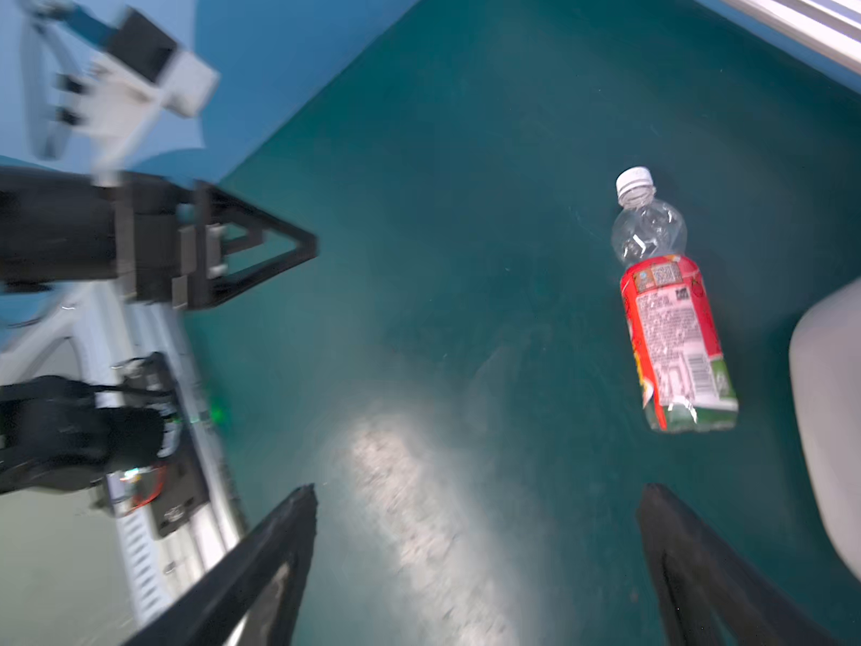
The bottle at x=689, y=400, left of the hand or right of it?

Right

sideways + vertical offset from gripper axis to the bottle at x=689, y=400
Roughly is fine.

Right 0.15 m; down 0.09 m

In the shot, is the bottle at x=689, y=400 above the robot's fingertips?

Yes

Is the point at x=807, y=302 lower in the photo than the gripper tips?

No

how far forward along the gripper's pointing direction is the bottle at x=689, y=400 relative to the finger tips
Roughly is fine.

Around 0.13 m

